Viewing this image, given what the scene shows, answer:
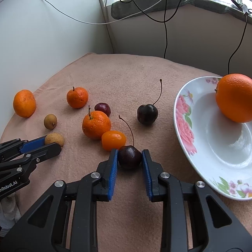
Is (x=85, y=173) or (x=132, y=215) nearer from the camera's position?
(x=132, y=215)

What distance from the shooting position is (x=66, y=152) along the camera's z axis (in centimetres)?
14.9

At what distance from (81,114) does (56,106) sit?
0.08 m

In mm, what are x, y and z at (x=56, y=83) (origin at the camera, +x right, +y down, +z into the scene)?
(-205, -123, 294)

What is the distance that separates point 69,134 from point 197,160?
0.17 m

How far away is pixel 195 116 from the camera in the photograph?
12.9 cm

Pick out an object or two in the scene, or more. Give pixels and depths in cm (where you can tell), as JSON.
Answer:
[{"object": "mandarin", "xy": [96, 125], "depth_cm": 13.7}, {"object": "orange", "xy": [239, 98]}, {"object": "kumquat", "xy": [114, 139], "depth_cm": 13.0}, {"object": "plate", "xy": [184, 133], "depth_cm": 10.5}, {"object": "dark cherry", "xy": [129, 157], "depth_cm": 11.0}]

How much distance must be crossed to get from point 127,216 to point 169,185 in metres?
0.06

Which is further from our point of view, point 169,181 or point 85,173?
point 85,173

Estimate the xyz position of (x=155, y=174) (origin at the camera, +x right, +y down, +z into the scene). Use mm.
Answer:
(21, 36, 80)

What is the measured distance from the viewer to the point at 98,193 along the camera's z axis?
0.07 meters

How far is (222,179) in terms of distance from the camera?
74 mm

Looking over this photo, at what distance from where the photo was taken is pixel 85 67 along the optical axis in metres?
0.31

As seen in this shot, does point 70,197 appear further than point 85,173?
No

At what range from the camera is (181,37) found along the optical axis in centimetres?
27.1

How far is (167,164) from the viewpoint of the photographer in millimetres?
117

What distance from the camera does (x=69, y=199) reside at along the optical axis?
0.211 feet

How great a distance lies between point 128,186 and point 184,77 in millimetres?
210
